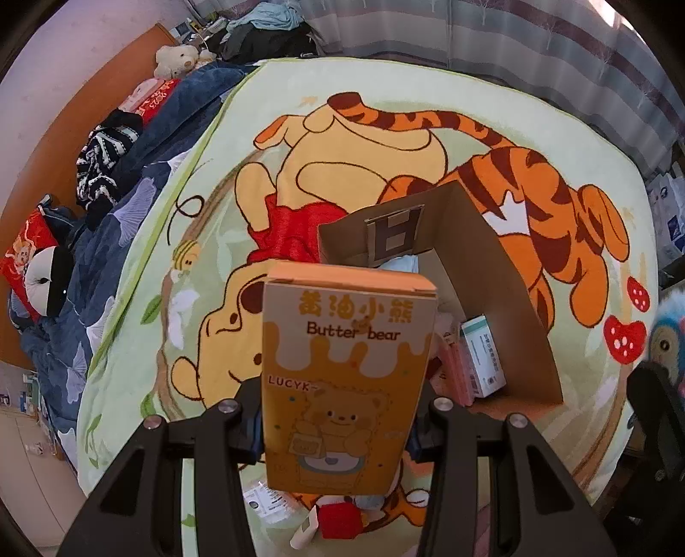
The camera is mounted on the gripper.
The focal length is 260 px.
- Camera-to-spot at pixel 228,262 range? A rough figure will do.
- 42 cm
- So how far away from us is the spot at pixel 250,146 in this picture? A rough figure will do.
- 51 cm
- Range to the spot at pixel 242,290? A rough figure will do.
- 40 cm
- Which is farther away in this picture, the spot at pixel 510,424 or the spot at pixel 453,132?
- the spot at pixel 453,132
